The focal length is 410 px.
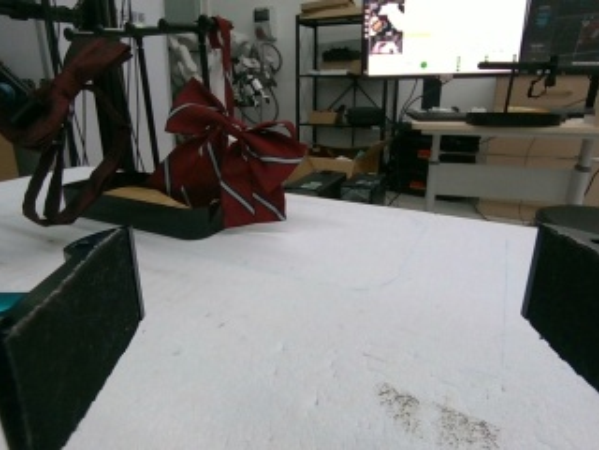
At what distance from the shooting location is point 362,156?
2.603 meters

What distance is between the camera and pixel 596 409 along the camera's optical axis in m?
0.182

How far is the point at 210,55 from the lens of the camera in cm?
37.8

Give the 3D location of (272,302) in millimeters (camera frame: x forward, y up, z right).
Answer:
(267, -51, -18)

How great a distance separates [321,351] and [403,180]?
2.786 meters

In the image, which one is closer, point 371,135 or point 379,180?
point 379,180

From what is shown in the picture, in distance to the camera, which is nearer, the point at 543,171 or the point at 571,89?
the point at 543,171

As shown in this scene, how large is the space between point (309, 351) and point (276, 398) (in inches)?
1.50

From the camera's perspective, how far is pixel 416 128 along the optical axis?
4.633ft

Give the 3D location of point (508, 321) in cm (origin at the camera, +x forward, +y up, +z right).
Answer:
(24.7, -5.8, 12.6)

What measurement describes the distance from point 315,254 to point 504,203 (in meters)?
2.450

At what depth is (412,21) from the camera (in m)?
1.598

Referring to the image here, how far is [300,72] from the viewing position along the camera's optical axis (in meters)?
3.361

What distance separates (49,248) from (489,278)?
1.188 ft

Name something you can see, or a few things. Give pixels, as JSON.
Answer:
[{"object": "plain tie", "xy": [68, 85]}, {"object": "striped tie", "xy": [229, 169]}]

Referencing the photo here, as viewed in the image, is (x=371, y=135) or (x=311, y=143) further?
(x=311, y=143)

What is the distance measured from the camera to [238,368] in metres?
0.205

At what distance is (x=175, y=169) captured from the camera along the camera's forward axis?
382mm
